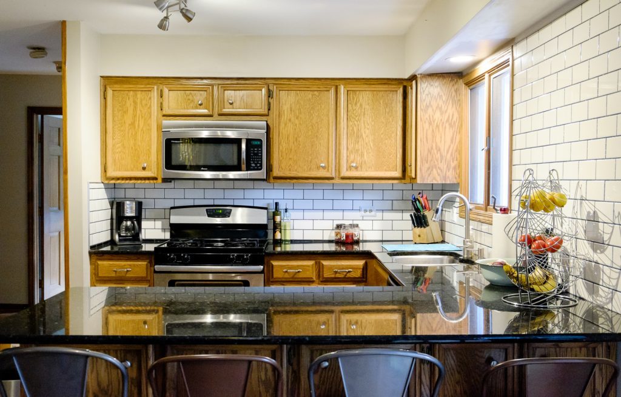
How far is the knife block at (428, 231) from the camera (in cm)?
384.6
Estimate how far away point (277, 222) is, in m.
4.094
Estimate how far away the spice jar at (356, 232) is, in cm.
409.4
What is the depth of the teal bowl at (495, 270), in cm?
231.2
